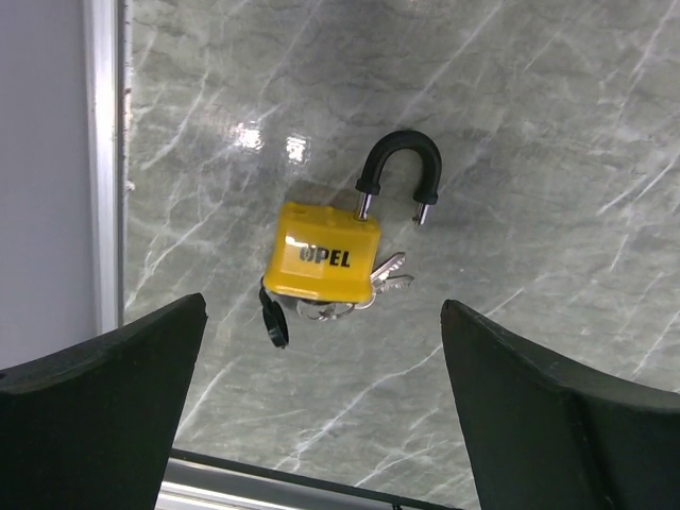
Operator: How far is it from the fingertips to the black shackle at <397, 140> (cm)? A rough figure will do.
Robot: about 7 cm
